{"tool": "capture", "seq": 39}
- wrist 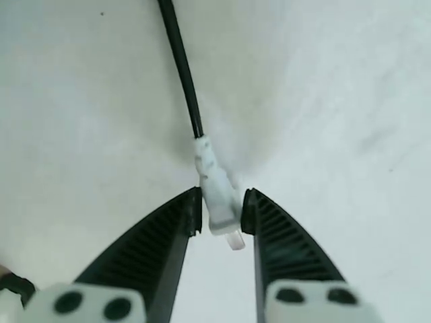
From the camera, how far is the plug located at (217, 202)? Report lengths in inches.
Roughly 5.0 inches.
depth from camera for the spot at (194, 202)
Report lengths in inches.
Roughly 4.8 inches.
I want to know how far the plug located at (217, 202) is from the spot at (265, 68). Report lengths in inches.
Roughly 2.2 inches.
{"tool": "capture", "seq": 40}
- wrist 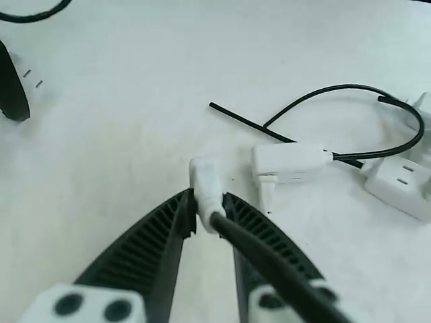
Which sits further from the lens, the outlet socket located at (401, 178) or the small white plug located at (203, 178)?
The outlet socket.
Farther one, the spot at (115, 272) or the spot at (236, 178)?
The spot at (236, 178).
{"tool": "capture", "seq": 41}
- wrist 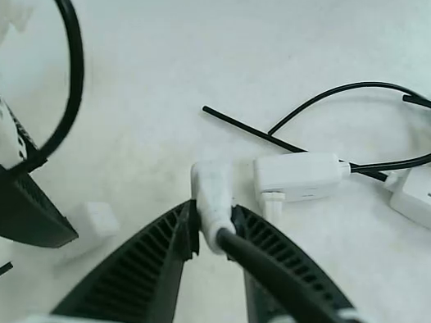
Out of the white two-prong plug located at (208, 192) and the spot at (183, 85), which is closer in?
The white two-prong plug located at (208, 192).
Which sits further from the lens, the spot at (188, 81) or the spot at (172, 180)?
The spot at (188, 81).
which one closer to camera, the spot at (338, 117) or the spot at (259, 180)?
The spot at (259, 180).
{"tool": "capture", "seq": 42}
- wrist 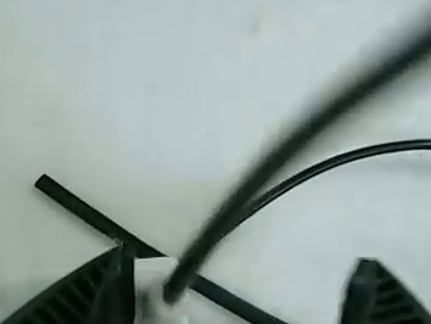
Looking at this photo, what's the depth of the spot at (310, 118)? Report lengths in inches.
Roughly 7.4 inches.
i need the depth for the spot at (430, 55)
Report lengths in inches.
Roughly 7.9 inches.
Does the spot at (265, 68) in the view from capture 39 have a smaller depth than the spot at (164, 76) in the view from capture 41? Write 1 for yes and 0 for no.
1
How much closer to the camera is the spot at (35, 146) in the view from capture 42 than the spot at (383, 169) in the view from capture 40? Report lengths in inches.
1.6 inches.
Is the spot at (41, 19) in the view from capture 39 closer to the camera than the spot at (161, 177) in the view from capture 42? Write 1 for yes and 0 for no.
1
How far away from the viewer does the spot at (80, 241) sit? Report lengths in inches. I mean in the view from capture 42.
Roughly 6.6 inches.
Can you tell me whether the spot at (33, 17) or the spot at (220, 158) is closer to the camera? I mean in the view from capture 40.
The spot at (220, 158).
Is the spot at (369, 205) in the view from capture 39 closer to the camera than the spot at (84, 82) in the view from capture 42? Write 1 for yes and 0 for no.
1
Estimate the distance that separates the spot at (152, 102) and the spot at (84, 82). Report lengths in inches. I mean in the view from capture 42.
Roughly 0.9 inches.
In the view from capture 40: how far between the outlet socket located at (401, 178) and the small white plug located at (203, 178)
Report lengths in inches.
Roughly 5.9 inches.
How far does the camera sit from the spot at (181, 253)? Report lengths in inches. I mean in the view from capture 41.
Roughly 4.8 inches.
